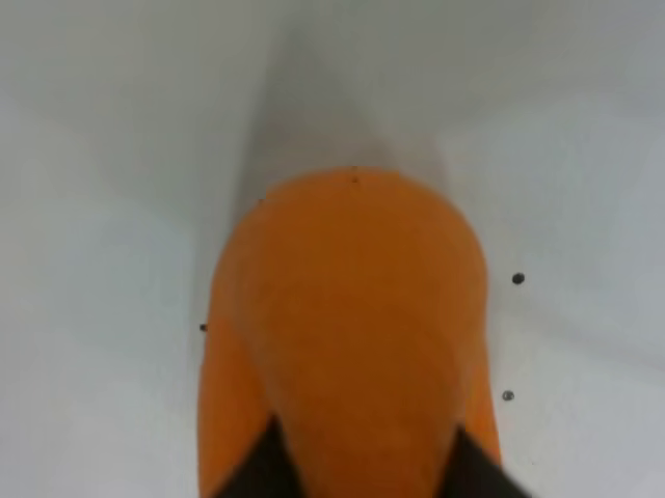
The actual distance between the spot at pixel x=342, y=36 and the spot at pixel x=147, y=309 is close to 7 cm.
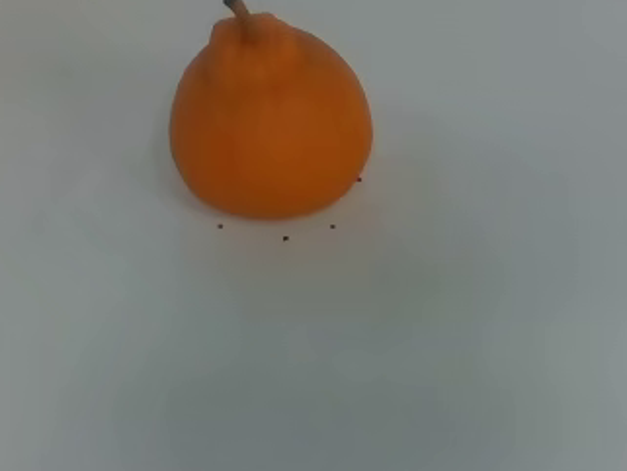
The actual distance between the spot at pixel x=206, y=231 and the spot at pixel x=407, y=360 is close to 10 cm.
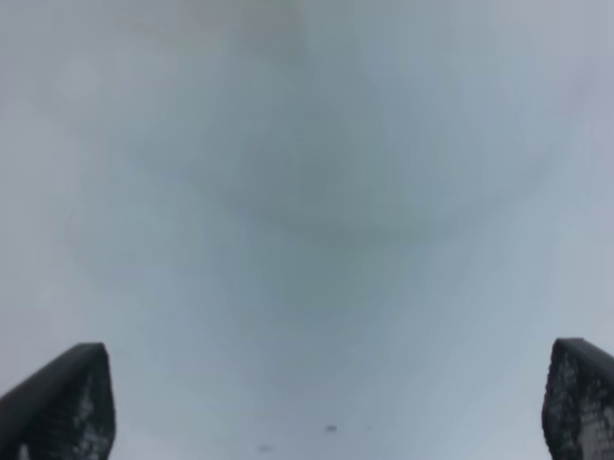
The actual distance between the spot at pixel x=524, y=298 and the spot at pixel x=508, y=79 is close to 9 cm.
